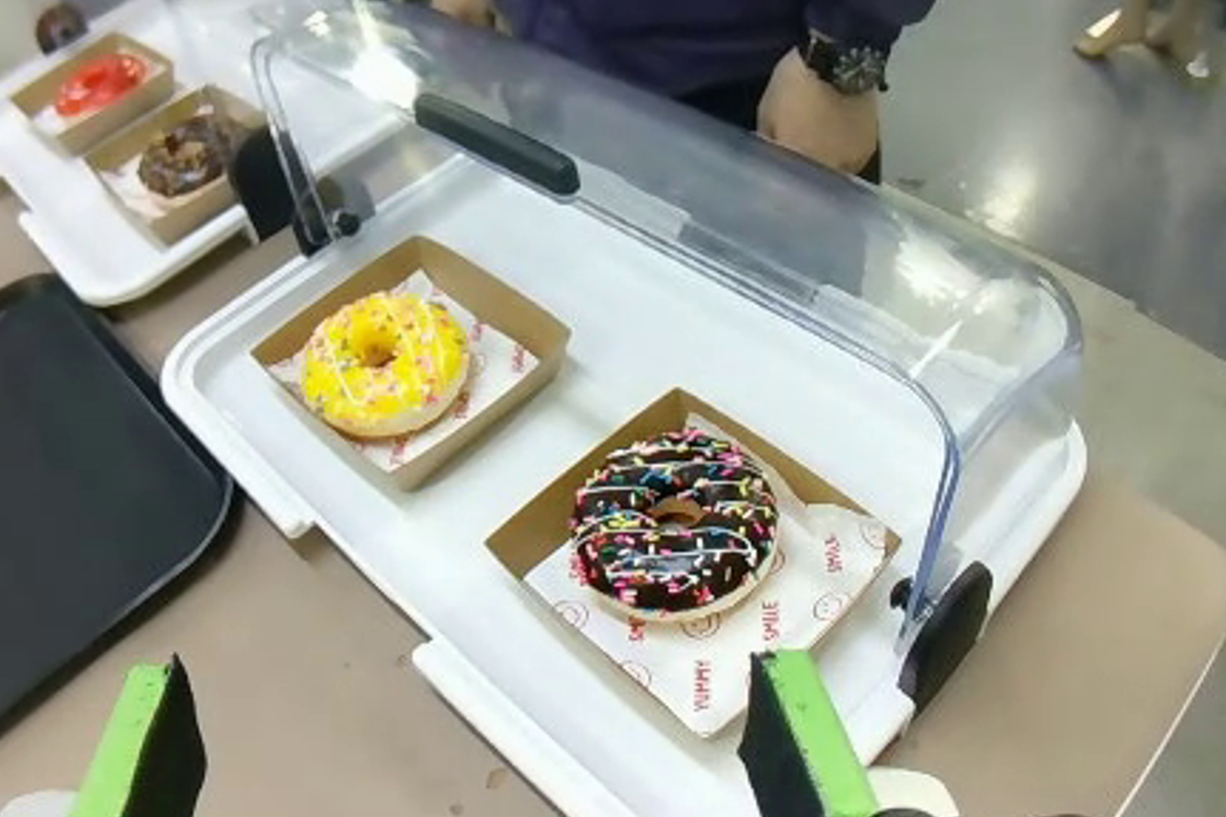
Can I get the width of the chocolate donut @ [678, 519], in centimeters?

9.0 cm.

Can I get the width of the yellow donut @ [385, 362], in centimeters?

9.4 cm.

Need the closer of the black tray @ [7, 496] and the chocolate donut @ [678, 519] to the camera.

The chocolate donut.

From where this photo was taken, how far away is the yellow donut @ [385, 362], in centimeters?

56.6 cm.

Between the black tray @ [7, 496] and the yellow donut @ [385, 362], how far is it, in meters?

0.260 m.

